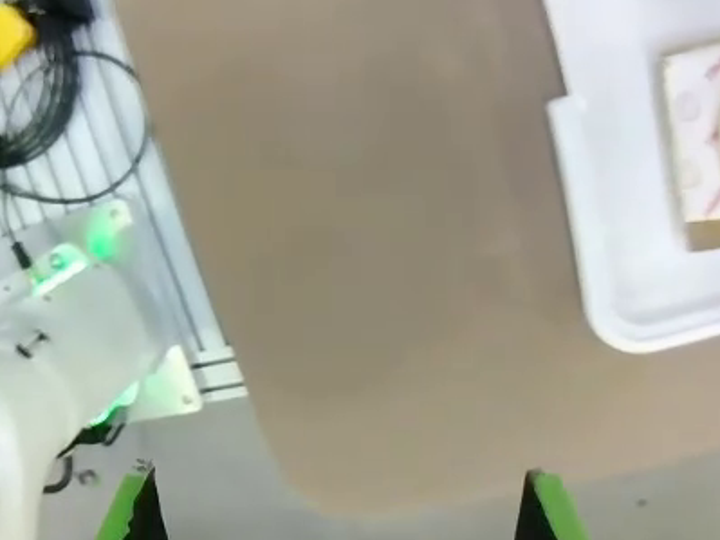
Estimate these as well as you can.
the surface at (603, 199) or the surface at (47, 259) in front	the surface at (603, 199)
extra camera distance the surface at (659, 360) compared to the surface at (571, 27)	3.1 in
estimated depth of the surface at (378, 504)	20.5 in
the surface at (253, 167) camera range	17.1 in
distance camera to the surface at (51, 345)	19.3 in
